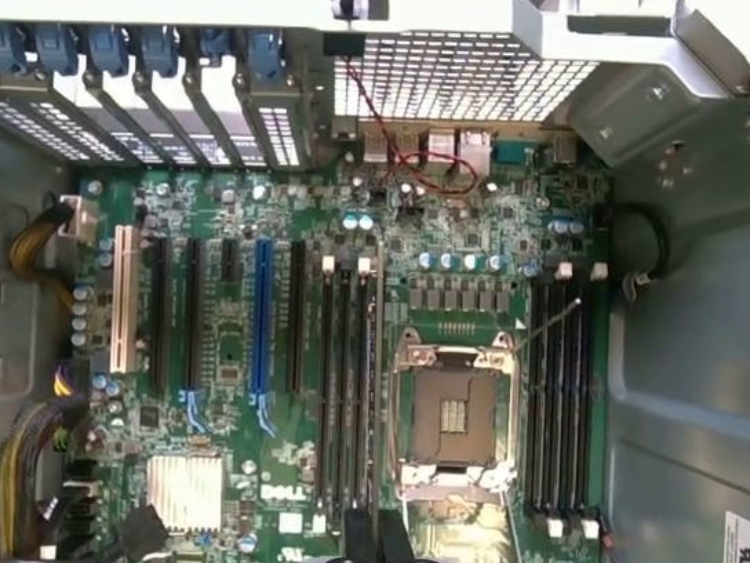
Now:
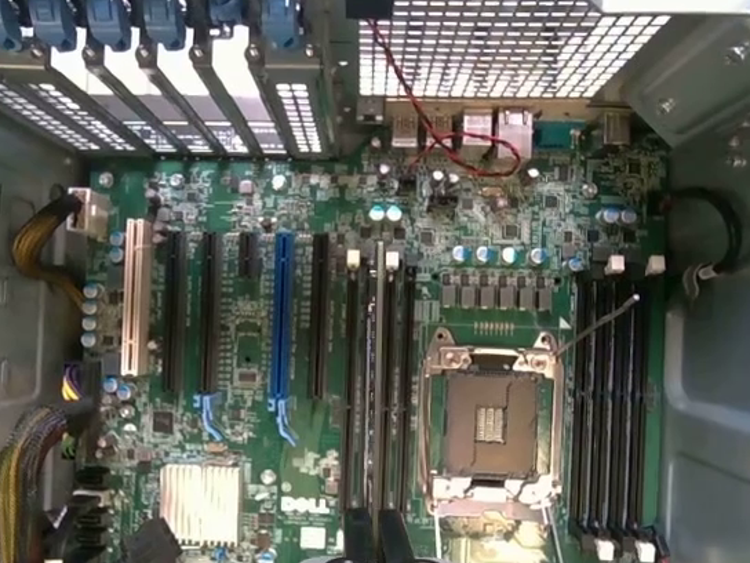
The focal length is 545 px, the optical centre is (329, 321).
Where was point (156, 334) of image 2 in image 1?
[143, 334]
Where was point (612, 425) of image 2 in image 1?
[562, 416]
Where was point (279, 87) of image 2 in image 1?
[262, 111]
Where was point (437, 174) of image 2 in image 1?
[405, 187]
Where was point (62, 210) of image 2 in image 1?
[58, 218]
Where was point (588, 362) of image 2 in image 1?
[540, 358]
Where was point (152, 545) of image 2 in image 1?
[141, 530]
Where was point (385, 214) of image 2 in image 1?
[357, 223]
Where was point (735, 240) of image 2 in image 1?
[665, 251]
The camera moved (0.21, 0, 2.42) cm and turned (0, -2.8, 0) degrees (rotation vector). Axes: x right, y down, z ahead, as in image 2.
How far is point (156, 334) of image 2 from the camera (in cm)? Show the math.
Same point in image 1: (143, 334)
Lens distortion: small
Corrected for the turn = (143, 334) rotated by (0, 2.8, 0) degrees = (172, 334)
Disparity in x = 172 - 156 = 16 px
Pixels from centre = 172 - 329 = -157 px
Depth = (focal length * move right - pixels from centre * move ahead) / disparity = (545 * 0.21 - (-157) * 2.42) / 16 = (114.45 - (-379.94)) / 16 = 494.39 / 16 = 30.9 cm
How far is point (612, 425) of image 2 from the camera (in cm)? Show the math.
Same point in image 1: (562, 416)
Lens distortion: small
Corrected for the turn = (562, 416) rotated by (0, 2.8, 0) degrees = (594, 418)
Disparity in x = 594 - 612 = -18 px
Pixels from centre = 594 - 329 = 265 px
Depth = (focal length * move right - pixels from centre * move ahead) / disparity = (545 * 0.21 - 265 * 2.42) / (-18) = (114.45 - 641.3) / (-18) = -526.85 / (-18) = 29.3 cm
